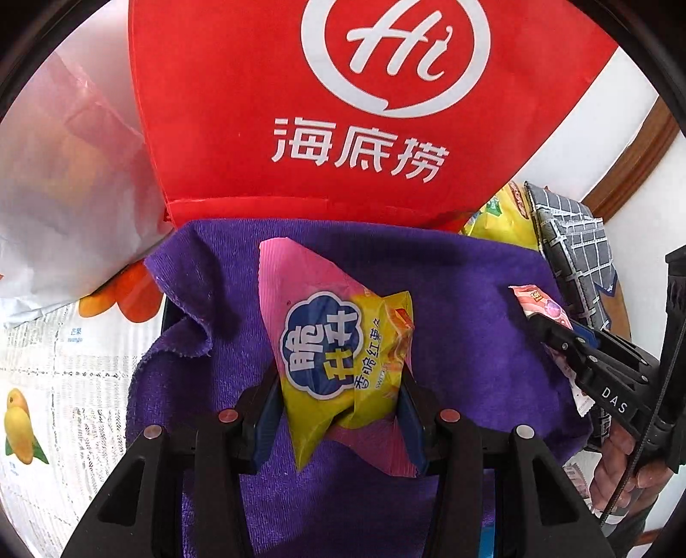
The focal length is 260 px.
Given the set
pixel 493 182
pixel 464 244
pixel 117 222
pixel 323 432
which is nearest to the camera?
pixel 323 432

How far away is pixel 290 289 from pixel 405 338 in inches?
1.99

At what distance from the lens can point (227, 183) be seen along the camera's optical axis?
12.7 cm

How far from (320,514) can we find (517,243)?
290mm

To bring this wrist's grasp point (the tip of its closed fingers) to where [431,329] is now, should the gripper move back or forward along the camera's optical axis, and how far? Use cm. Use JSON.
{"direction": "forward", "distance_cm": 5.1}

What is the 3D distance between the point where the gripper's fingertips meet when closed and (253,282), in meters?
0.08

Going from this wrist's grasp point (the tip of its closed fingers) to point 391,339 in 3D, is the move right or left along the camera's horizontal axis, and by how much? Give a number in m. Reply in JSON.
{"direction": "right", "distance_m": 0.021}

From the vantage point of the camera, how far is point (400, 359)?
0.325ft

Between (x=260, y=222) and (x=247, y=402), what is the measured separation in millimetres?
106

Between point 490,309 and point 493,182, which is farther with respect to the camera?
point 490,309

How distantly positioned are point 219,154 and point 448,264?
179 millimetres

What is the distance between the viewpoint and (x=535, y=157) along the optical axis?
0.850ft

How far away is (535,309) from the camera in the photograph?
0.16 m

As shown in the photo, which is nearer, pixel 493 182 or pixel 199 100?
pixel 199 100

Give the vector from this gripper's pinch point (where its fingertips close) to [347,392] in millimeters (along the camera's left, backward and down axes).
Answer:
(-4, 40, -1)

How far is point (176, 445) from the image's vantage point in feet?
0.20

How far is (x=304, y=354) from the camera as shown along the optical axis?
0.308 ft

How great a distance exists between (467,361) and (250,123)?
8.10 inches

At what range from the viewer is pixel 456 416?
7.1 centimetres

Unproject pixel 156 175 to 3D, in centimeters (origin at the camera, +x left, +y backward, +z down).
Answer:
(10.0, -10.8, -6.7)

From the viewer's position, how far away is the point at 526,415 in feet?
0.55

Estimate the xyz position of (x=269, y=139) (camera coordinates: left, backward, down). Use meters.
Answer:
(0.033, -0.108, -0.077)

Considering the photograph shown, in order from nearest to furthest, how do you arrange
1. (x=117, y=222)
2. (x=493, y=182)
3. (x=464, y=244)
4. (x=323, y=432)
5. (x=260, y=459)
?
(x=260, y=459) → (x=323, y=432) → (x=117, y=222) → (x=493, y=182) → (x=464, y=244)

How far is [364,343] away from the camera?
98mm

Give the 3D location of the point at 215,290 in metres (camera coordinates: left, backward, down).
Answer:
(0.074, -0.148, -0.005)

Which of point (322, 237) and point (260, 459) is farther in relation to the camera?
point (322, 237)

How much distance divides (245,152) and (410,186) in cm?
9.7
